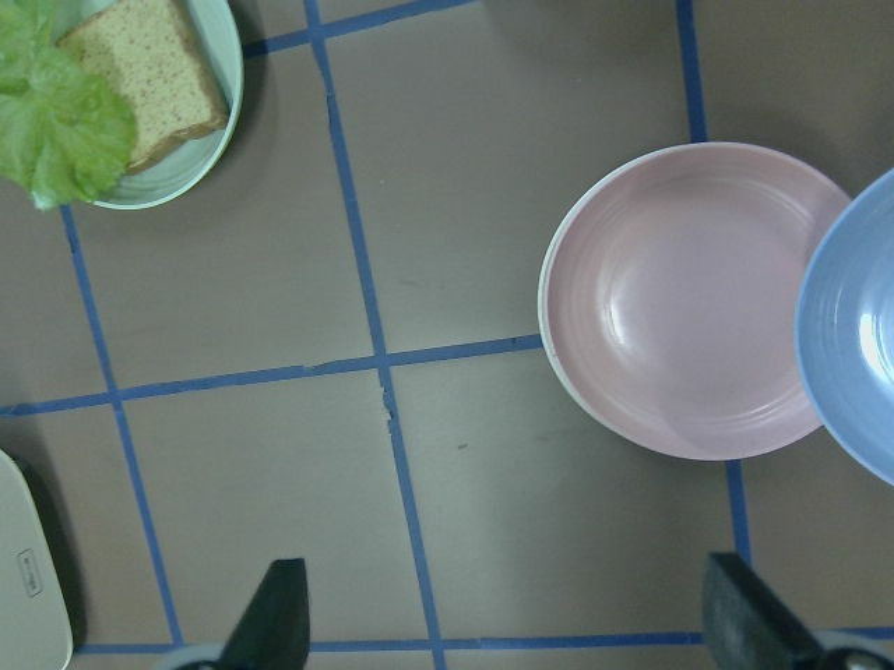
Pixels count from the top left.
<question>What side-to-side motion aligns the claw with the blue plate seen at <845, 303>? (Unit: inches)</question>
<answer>Right: 8.9 inches.</answer>
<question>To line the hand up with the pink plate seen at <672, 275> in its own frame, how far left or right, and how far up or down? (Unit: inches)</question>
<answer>Right: 5.2 inches and up: 2.7 inches.</answer>
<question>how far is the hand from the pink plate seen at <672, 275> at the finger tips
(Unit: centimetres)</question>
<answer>31.8 centimetres.</answer>
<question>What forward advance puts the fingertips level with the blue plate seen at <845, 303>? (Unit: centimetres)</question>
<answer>24.2 centimetres.</answer>
